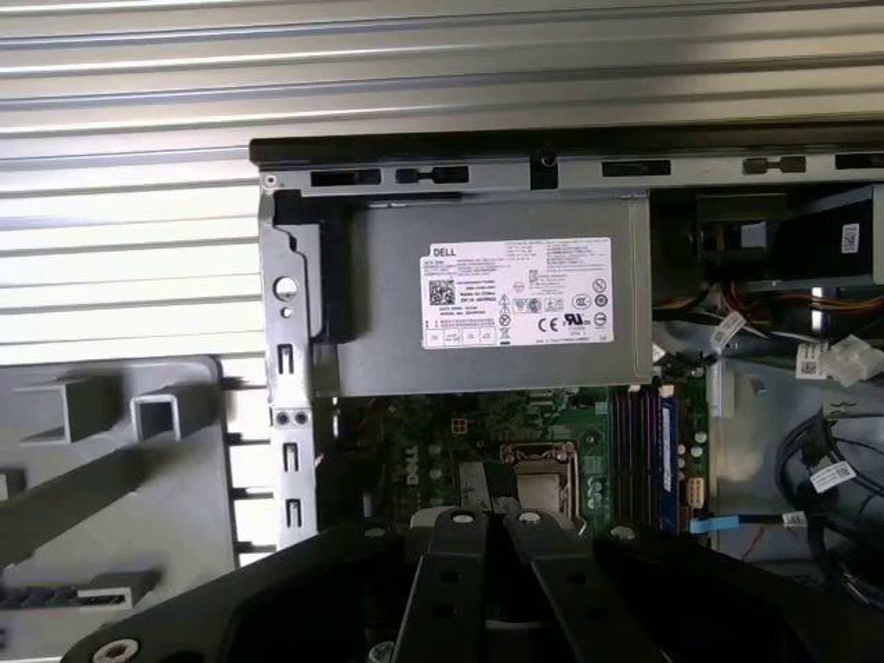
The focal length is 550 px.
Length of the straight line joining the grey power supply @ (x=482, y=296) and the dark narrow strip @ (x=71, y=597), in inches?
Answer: I get 14.3 in.
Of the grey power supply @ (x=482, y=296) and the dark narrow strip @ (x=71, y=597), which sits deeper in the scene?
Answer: the dark narrow strip
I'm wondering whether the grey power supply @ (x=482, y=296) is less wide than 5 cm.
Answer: Nope
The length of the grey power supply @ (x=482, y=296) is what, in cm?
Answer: Roughly 12.1 cm at its longest.
